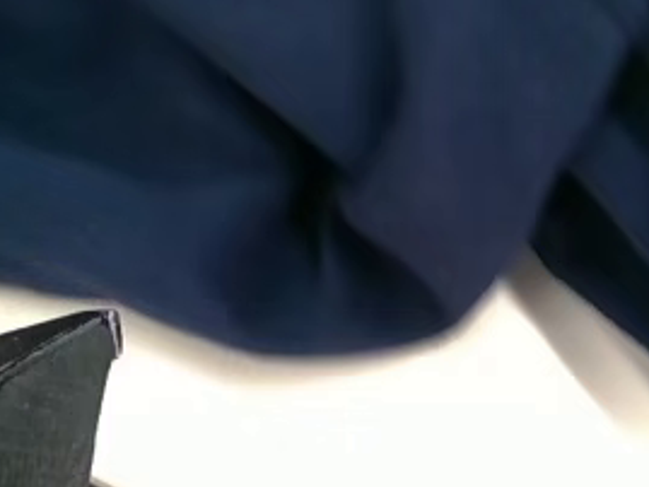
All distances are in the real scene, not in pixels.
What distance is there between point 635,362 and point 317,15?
10.5 cm

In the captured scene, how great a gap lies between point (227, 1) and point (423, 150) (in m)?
0.04

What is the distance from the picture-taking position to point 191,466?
199 mm

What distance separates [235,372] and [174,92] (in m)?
0.06

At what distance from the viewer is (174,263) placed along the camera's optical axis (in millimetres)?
178

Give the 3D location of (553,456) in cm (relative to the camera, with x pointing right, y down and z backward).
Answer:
(4.9, 4.5, -19.8)

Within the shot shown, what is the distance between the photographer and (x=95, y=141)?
183 millimetres

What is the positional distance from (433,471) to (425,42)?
94mm

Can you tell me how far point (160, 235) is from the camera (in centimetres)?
17.7

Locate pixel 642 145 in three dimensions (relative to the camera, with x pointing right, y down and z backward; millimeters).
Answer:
(50, -15, -145)

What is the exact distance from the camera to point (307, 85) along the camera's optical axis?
155 mm

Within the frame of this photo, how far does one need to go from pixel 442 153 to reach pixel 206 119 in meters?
0.05

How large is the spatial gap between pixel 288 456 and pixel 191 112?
0.242 feet

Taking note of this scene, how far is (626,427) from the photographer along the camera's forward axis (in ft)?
0.65

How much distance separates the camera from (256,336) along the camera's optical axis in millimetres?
182

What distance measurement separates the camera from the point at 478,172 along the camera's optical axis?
15.3 centimetres

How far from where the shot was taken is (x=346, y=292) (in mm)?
179

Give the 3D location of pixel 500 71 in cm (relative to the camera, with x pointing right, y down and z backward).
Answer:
(2.7, -2.7, -14.6)
